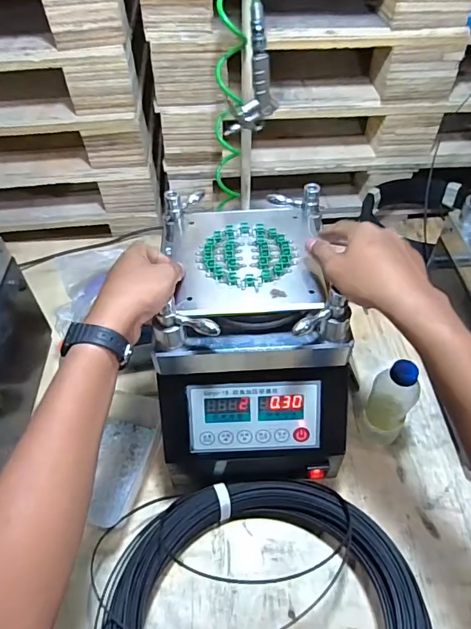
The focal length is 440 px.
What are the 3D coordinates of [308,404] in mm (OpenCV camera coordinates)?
(85, 104, 514)

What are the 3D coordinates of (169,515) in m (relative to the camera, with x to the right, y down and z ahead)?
(-0.078, 0.238, 0.523)

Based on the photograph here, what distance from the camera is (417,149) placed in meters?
0.973

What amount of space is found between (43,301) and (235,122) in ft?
1.522

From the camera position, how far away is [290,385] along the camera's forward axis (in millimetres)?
509

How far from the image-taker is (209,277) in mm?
488

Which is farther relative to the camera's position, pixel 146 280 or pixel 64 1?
pixel 64 1

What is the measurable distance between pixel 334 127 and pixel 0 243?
30.91 inches

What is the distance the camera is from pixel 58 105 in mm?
906

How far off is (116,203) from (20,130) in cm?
23.9

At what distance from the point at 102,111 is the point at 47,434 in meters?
0.750

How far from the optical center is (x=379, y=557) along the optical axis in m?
0.474

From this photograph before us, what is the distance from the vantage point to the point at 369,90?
0.905 meters

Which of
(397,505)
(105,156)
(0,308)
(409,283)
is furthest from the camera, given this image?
(105,156)

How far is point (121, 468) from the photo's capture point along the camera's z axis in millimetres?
621

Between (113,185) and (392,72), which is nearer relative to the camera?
(392,72)

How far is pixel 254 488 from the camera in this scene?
57.3 cm

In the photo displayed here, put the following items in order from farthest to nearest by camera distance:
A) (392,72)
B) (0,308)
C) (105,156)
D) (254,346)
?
(105,156) > (392,72) > (0,308) > (254,346)

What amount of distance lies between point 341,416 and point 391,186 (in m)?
0.686

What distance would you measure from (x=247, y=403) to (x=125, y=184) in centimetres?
67.8

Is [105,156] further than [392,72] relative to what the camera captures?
Yes

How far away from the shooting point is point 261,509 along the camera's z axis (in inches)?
22.42

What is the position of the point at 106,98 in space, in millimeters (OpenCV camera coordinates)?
(-250, -419, 862)
